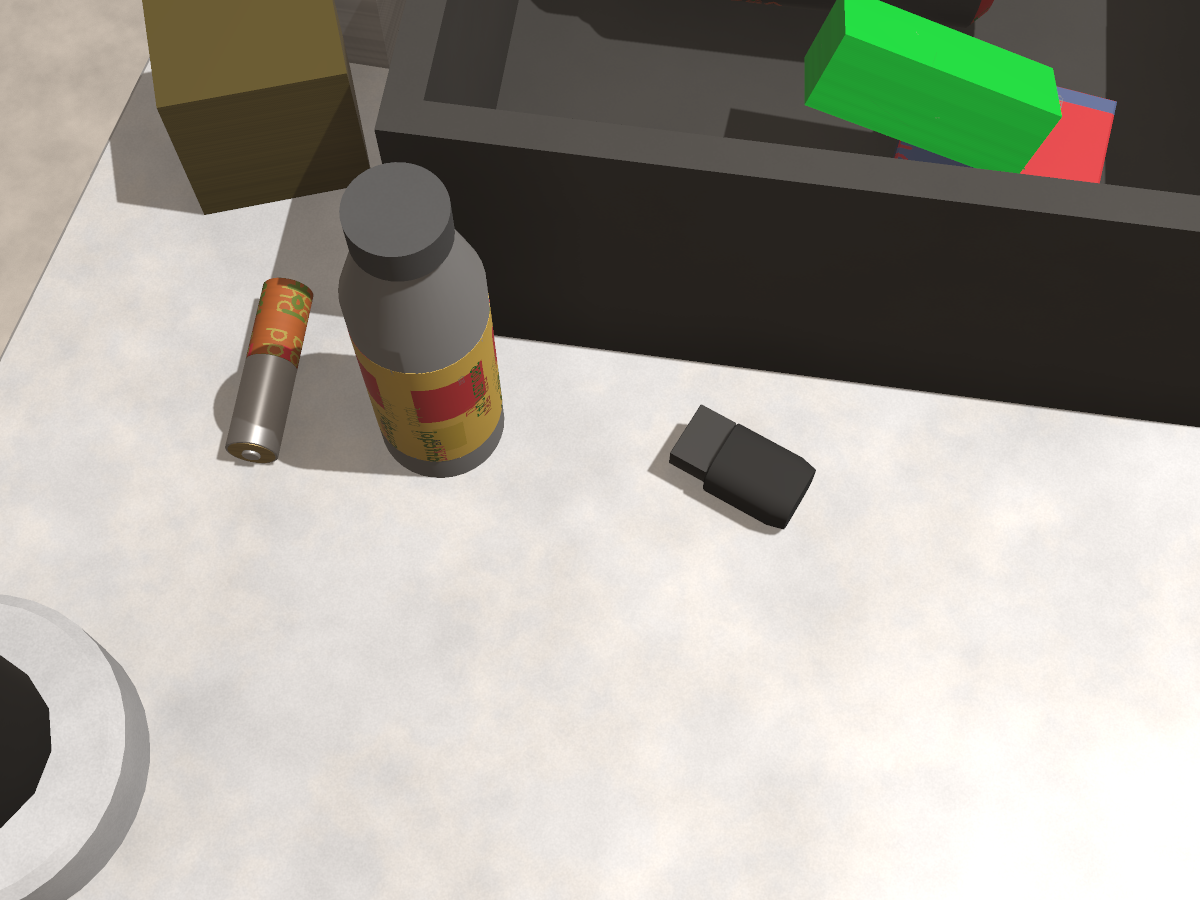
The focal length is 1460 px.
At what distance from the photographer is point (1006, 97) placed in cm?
49.0

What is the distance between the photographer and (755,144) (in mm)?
424

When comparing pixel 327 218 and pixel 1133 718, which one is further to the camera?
pixel 327 218

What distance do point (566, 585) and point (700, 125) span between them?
193 mm

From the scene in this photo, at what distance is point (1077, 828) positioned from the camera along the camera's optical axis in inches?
18.30

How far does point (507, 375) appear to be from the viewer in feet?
1.730

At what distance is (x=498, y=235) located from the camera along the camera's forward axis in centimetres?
46.9

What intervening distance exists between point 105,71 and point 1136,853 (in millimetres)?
1470

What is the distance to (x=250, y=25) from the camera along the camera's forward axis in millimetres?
506

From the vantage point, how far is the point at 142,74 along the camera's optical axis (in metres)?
0.579

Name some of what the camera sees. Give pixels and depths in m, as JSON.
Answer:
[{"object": "battery", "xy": [269, 371], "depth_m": 0.507}]

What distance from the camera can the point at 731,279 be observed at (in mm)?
473

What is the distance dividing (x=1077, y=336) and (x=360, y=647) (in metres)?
0.257

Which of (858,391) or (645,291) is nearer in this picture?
(645,291)

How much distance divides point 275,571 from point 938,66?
28.0 centimetres

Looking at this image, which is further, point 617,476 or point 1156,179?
point 1156,179

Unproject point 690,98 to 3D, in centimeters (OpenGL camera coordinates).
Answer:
(3.5, 13.8, -57.2)

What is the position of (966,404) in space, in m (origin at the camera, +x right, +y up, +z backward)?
(0.131, 0.016, -0.524)
